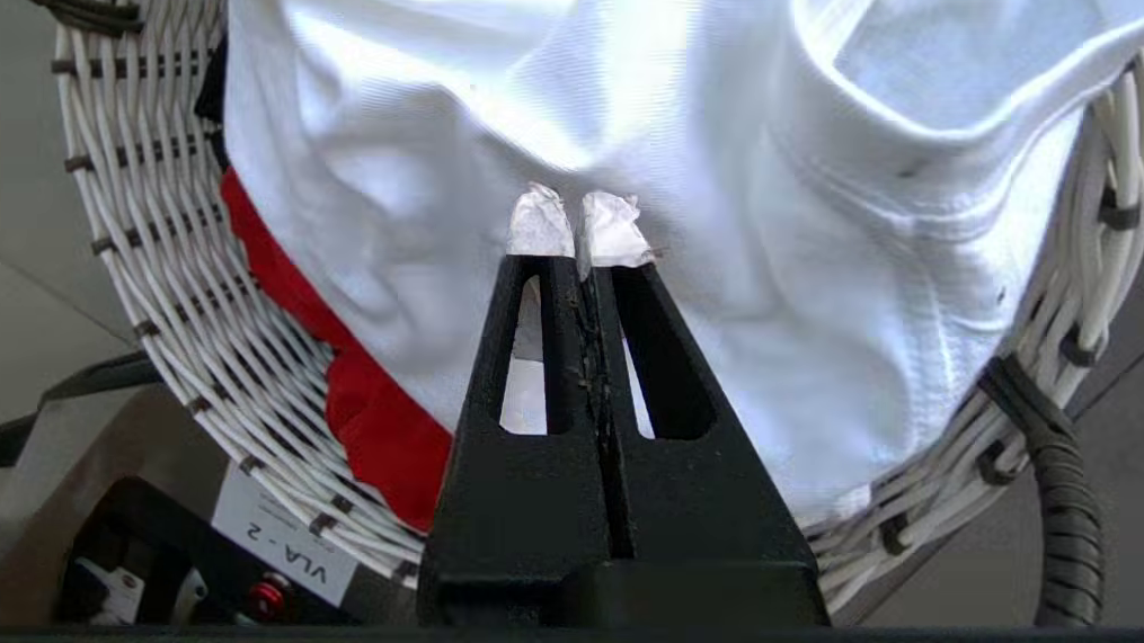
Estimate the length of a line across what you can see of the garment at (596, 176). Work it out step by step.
Actual size: about 18.9 cm
Edge pixels: (239, 176), (1061, 176)
Size in the image = 1061 - 239 = 822 px
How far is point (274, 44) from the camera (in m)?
0.167
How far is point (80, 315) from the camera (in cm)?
84.5
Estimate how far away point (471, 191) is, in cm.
14.2
